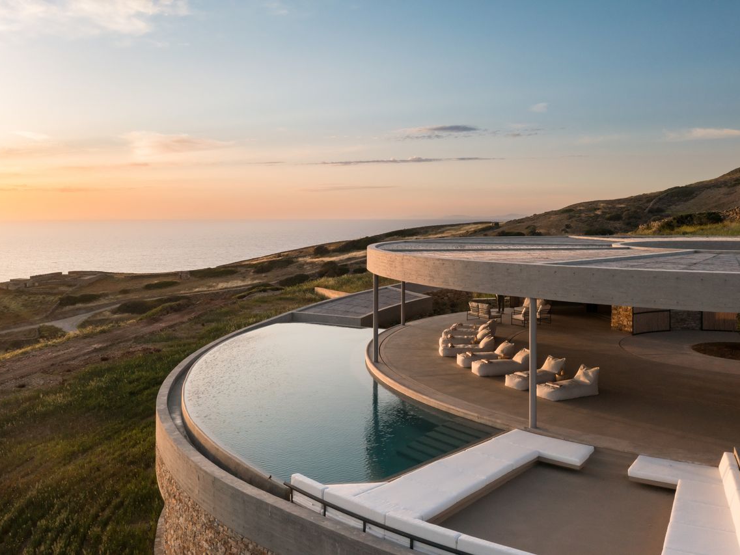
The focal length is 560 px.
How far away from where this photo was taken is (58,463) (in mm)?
15176

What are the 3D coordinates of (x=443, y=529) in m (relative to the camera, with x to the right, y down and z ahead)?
(0.82, 2.81, 6.29)

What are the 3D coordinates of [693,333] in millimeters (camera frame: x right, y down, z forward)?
(9673, 1677, 17053)

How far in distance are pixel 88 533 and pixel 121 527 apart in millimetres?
720

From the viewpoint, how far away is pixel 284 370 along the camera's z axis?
14969 mm

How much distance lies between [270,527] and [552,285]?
581 cm

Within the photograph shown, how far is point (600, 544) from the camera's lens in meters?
6.60

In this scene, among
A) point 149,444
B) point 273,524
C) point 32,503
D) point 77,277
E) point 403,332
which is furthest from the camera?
point 77,277

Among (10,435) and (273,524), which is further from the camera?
(10,435)

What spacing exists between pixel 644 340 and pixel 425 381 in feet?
24.4

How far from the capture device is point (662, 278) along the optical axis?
8.49 metres

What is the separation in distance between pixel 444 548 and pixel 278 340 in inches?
537

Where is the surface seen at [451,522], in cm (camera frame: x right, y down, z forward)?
(104, 315, 725)

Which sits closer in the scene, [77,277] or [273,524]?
[273,524]

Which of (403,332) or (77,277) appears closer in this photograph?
(403,332)

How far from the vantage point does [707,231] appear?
3633 centimetres

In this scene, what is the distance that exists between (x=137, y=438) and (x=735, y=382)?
607 inches

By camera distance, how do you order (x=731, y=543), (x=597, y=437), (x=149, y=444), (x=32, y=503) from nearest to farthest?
(x=731, y=543) → (x=597, y=437) → (x=32, y=503) → (x=149, y=444)

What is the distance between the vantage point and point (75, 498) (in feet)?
44.3

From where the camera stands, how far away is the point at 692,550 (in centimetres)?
624

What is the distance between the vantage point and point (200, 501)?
898 centimetres

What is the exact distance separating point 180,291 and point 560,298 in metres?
52.7

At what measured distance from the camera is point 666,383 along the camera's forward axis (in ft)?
40.7
